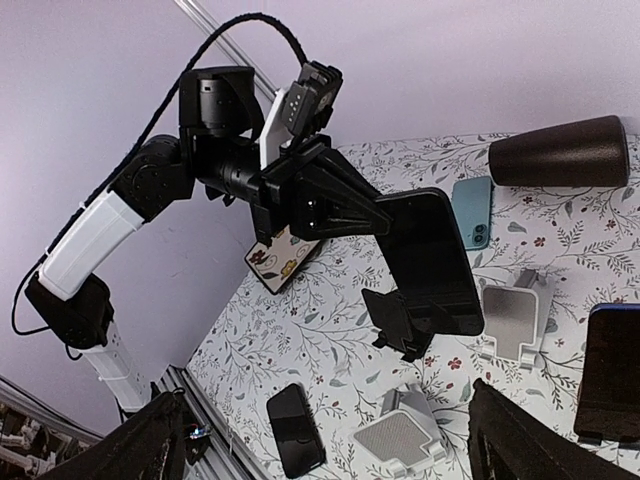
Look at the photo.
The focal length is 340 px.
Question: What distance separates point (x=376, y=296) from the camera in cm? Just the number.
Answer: 40

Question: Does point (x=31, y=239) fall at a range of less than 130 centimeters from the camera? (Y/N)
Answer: Y.

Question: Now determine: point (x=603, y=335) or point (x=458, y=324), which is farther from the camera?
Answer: point (x=458, y=324)

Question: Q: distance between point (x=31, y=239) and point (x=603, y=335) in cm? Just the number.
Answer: 92

